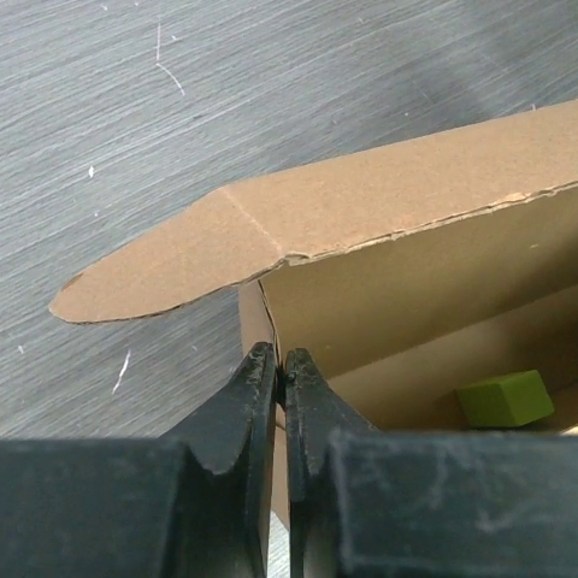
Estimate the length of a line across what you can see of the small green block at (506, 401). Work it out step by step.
Actual size ≈ 4.6 cm
Edges: (466, 415), (545, 389)
Size in pixels = √((545 - 466)² + (415 - 389)²) = 83 px
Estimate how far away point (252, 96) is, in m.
0.347
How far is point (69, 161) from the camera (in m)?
0.315
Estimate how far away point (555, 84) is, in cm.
39.5
